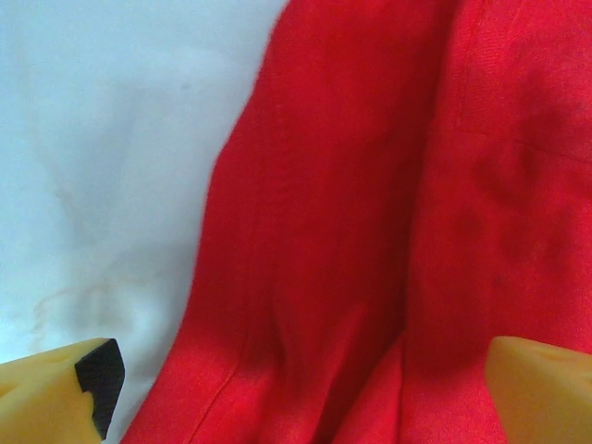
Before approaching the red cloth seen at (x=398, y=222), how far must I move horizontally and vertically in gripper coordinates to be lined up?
Right 2.6cm and up 2.9cm.
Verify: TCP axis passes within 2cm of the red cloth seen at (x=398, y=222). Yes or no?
No.
